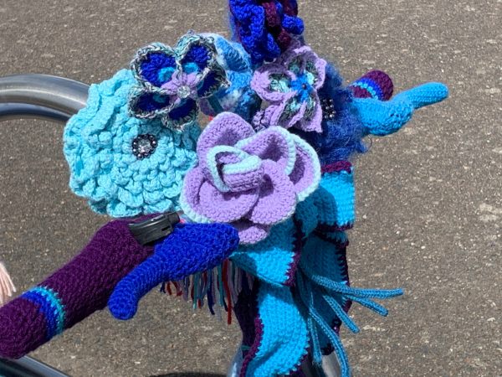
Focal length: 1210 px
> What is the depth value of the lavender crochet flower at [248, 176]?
It's about 1.013m away.
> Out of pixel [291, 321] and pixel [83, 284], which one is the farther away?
It's pixel [291, 321].
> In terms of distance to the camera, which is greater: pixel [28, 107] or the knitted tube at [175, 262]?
It's pixel [28, 107].
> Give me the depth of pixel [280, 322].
Approximately 1.120m.
